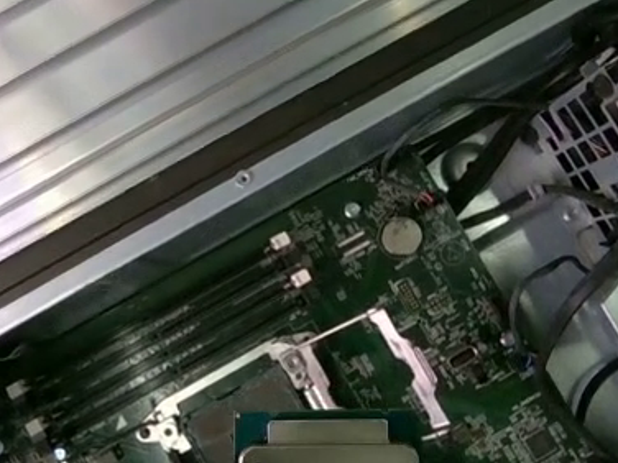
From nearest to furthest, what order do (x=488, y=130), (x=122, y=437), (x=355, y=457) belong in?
(x=355, y=457) → (x=122, y=437) → (x=488, y=130)

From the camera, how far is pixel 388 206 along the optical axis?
0.335 meters

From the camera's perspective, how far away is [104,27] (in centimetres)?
37.2

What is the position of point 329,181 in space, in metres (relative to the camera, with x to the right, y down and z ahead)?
(0.010, -0.025, 0.329)

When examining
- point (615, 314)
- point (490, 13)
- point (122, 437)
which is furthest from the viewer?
point (122, 437)

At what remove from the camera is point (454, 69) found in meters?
0.189

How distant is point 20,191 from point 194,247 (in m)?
0.133

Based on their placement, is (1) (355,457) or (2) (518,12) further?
(2) (518,12)

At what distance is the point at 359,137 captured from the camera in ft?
0.633

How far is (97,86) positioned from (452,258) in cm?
22.0

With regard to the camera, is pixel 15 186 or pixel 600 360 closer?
pixel 600 360

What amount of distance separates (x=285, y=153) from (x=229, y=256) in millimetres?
151

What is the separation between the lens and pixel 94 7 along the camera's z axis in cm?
37.3

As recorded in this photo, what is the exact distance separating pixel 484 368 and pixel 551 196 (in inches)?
3.89

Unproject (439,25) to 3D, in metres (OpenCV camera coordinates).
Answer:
(0.038, -0.060, 0.189)

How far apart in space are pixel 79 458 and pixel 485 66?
0.266 metres

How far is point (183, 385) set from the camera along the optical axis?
0.325 metres

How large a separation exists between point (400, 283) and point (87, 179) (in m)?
0.184

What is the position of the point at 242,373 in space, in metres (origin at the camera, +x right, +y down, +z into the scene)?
(-0.033, 0.071, 0.325)

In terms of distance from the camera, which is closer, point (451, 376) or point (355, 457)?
point (355, 457)

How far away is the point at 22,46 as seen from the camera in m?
0.371

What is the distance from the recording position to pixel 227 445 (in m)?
0.320

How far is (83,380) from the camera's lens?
324mm
